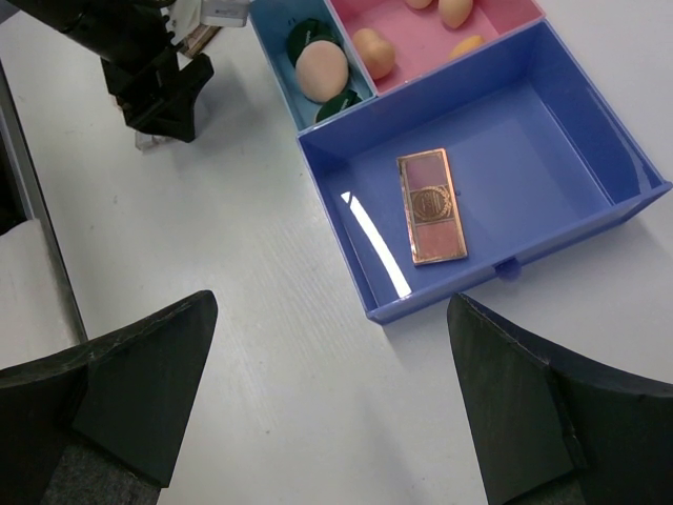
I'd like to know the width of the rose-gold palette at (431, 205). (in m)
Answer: I'd put it at 0.045 meters.
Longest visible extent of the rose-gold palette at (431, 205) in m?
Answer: Somewhere around 0.105 meters.
